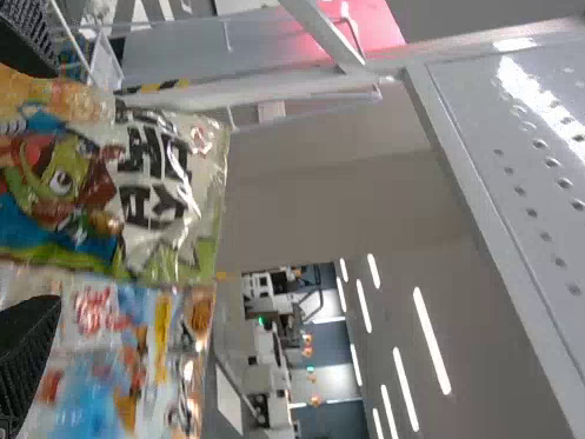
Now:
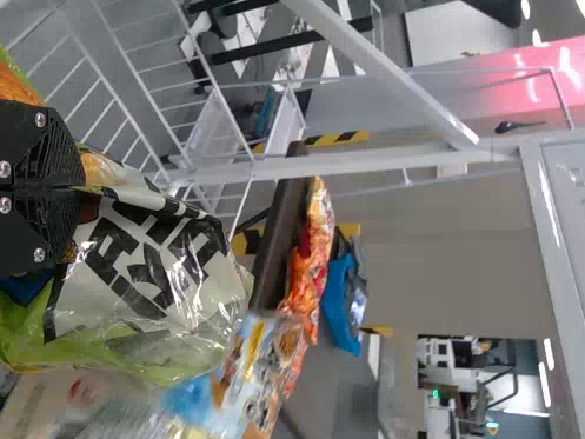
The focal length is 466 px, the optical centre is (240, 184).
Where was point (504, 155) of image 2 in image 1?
[390, 77]
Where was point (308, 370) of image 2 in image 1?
hidden
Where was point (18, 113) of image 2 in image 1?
moved
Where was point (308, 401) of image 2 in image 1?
hidden
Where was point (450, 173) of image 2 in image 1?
[271, 116]
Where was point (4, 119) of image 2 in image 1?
moved
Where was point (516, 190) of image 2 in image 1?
[327, 129]
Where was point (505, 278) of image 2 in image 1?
[322, 209]
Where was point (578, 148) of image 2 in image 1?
[458, 65]
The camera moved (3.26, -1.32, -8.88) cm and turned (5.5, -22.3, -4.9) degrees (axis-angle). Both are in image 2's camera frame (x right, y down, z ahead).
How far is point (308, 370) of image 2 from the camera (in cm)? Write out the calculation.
Same point in image 1: hidden, so can't triangulate
Estimated depth ≈ 136.0 cm
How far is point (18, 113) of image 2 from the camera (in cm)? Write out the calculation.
Same point in image 1: it moved, so can't triangulate
Estimated depth ≈ 13.6 cm
